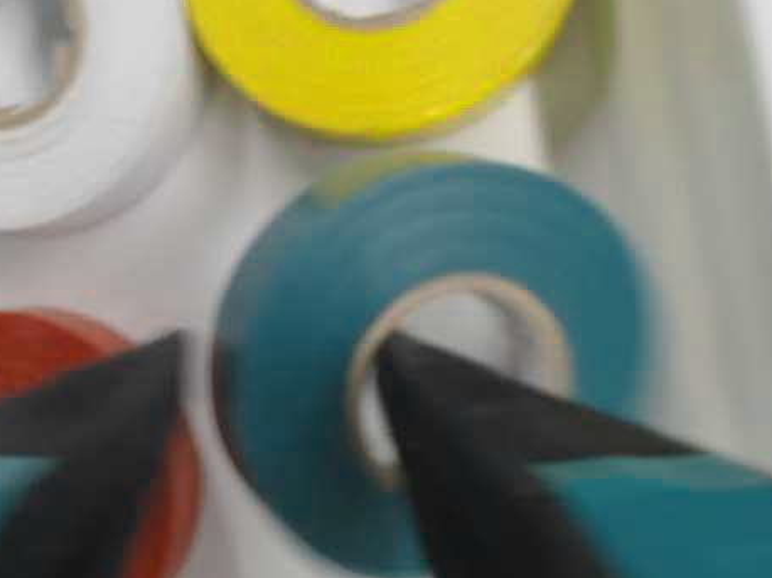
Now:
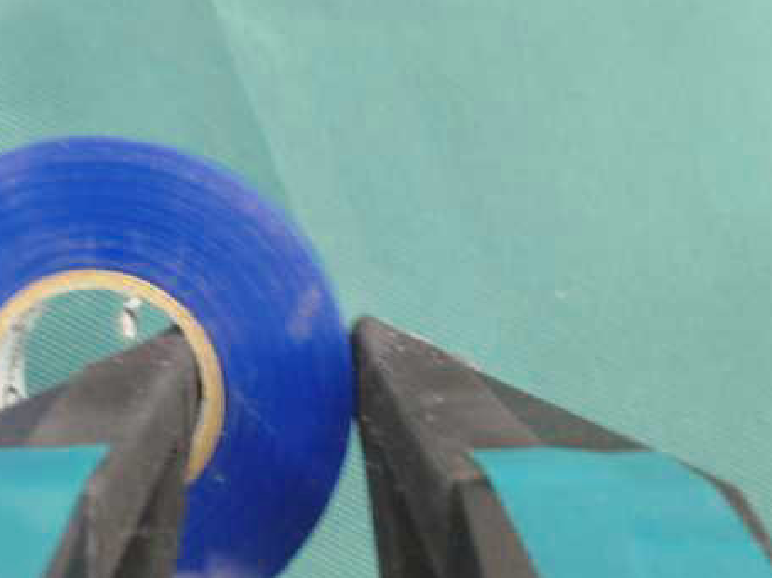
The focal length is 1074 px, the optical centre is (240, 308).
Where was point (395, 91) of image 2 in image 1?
out of view
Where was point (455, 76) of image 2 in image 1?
out of view
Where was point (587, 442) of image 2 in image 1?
on the gripper
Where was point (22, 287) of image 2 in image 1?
moved
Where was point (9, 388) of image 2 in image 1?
moved
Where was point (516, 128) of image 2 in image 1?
out of view
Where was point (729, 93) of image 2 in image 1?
out of view
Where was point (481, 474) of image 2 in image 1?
on the gripper
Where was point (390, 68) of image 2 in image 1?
out of view
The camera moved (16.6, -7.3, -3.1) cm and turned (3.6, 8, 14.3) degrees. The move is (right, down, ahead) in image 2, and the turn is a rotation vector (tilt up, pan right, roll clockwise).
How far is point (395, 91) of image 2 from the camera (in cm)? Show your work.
In image 1: out of view, so can't triangulate
Estimated depth ≈ 22.8 cm
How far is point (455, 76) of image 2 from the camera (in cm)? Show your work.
In image 1: out of view, so can't triangulate
Estimated depth ≈ 22.6 cm
